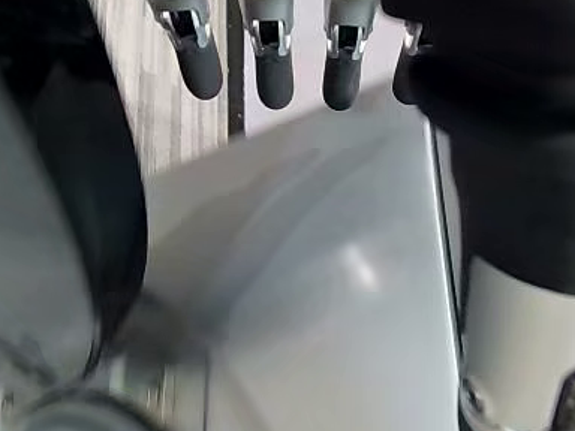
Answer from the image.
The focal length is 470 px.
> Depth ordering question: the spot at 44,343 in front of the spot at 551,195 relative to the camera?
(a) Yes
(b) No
(b) No
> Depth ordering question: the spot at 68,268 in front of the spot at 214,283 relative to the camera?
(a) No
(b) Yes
(b) Yes
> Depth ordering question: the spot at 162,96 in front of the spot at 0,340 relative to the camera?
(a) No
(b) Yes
(a) No
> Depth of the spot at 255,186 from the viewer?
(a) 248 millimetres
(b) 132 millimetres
(a) 248 millimetres
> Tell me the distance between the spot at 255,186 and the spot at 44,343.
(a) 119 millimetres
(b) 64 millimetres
(a) 119 millimetres
